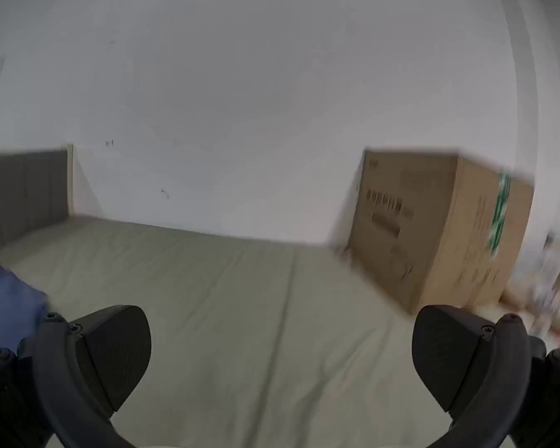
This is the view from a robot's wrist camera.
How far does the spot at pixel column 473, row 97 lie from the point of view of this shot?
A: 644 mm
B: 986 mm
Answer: B
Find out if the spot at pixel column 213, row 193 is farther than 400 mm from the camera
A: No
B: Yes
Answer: B
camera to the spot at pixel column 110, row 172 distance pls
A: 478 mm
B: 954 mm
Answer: B
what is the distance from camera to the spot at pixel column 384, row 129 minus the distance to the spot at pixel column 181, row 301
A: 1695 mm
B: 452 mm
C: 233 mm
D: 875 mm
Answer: B
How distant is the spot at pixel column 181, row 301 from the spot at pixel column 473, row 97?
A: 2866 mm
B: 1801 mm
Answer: B
